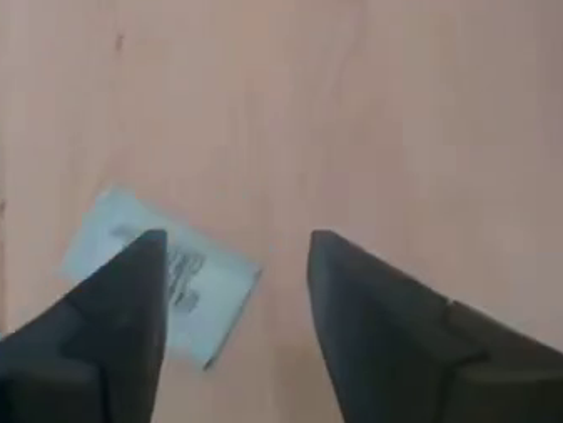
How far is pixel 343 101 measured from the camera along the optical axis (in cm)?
18.6

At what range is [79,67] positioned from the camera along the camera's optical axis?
0.202 m

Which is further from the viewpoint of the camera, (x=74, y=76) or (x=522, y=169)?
(x=74, y=76)

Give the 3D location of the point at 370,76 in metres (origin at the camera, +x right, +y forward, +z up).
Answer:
(0.029, 0.187, 0.045)

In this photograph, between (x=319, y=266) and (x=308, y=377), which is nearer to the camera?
(x=319, y=266)

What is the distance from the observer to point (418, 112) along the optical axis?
0.183m

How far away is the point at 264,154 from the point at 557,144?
0.087m

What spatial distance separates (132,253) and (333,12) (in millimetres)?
136

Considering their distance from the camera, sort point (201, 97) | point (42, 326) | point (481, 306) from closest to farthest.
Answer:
1. point (42, 326)
2. point (481, 306)
3. point (201, 97)

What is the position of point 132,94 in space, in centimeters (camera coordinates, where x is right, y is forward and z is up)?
(-5.5, 19.6, 4.4)

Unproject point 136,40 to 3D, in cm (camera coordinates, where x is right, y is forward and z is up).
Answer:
(-5.6, 20.1, 6.6)

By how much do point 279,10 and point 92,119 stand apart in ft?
0.262

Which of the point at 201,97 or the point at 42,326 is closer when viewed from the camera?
the point at 42,326

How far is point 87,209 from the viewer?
18.9cm

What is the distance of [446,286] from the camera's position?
171mm

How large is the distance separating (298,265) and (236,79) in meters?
0.069

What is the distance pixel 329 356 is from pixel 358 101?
10.7cm

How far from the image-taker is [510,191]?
0.573ft

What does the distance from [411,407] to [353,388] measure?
0.018m

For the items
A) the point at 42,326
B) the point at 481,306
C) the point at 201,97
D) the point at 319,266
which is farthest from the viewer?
the point at 201,97

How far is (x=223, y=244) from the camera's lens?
0.595ft

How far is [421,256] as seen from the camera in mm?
174

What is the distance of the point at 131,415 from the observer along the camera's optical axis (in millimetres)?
70
